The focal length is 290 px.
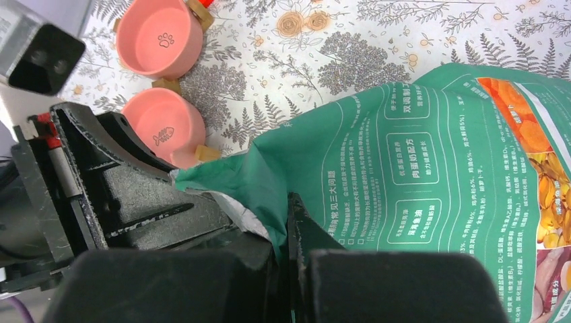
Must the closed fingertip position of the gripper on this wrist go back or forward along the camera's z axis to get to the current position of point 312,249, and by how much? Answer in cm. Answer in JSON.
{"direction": "back", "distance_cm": 7.0}

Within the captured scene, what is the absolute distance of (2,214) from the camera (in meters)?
0.158

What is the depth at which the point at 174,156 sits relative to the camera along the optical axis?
1.202ft

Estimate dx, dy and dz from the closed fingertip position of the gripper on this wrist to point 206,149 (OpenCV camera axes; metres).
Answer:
(-0.110, -0.040, 0.244)

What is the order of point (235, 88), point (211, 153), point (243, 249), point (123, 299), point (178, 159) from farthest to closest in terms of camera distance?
point (235, 88) > point (211, 153) > point (178, 159) > point (243, 249) > point (123, 299)

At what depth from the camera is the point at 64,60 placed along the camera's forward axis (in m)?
0.184

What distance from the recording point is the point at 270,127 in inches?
16.38

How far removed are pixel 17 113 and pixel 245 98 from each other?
29.5 cm

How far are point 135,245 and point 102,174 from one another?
4.6 centimetres

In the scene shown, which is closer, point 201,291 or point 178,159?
point 201,291

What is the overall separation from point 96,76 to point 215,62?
0.230 meters

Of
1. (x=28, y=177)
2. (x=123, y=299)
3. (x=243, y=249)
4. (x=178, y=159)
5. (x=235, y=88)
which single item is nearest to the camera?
(x=123, y=299)

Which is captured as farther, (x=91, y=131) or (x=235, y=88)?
(x=235, y=88)

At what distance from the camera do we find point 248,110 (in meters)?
0.426

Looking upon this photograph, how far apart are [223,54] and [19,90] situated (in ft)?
1.028

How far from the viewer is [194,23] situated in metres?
0.416

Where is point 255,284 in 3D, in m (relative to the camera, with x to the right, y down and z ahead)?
(-0.005, 0.019, 0.047)

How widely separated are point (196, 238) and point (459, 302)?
168 millimetres

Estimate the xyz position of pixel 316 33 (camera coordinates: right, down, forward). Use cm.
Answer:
(4.1, -18.8, 41.4)

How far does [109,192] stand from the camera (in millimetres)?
170

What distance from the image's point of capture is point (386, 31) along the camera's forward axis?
0.389 metres

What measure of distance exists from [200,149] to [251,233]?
31.4cm

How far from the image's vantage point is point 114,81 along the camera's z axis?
494mm

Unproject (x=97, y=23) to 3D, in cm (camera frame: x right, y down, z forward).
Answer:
(-34.4, -25.4, 51.9)

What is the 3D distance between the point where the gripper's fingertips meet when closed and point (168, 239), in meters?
0.081

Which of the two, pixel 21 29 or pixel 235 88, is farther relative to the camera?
pixel 235 88

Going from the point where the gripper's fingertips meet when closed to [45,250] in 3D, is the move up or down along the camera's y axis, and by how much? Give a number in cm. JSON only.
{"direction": "down", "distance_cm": 3.2}
